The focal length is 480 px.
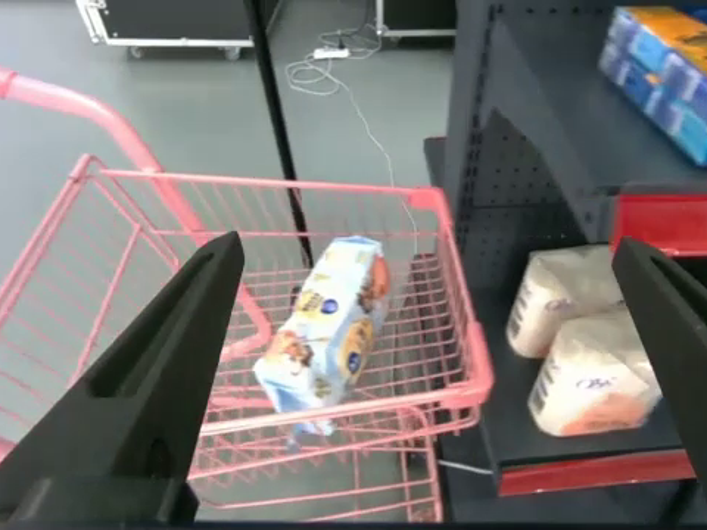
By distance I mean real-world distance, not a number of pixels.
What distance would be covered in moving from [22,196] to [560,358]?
187.9 centimetres

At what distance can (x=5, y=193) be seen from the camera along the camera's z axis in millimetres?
1780

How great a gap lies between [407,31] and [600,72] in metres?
2.061

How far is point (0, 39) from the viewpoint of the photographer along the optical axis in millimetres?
2515

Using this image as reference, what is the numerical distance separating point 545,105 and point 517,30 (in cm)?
12.9

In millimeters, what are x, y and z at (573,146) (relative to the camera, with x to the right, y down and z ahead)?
(150, -81, 319)

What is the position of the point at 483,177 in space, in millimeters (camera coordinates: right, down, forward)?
(170, -113, 619)

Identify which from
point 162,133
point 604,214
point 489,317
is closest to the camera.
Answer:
point 604,214

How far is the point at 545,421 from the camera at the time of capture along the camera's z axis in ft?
1.901

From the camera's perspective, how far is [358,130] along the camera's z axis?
1982 millimetres

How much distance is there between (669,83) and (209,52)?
2.453m

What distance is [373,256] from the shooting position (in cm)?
56.4

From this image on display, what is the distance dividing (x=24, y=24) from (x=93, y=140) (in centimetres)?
117.8

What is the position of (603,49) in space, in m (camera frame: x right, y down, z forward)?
(0.222, -0.192, 0.416)

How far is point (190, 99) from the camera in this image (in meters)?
2.154

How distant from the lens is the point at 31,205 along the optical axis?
5.702 feet

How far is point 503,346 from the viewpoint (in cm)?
68.6

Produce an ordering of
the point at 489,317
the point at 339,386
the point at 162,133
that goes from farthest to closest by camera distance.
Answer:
the point at 162,133 > the point at 489,317 > the point at 339,386

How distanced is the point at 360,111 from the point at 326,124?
0.167 m

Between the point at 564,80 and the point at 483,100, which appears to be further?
the point at 483,100

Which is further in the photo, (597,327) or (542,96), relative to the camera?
(597,327)

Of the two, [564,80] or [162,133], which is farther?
[162,133]

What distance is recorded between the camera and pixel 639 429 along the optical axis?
1.939 ft
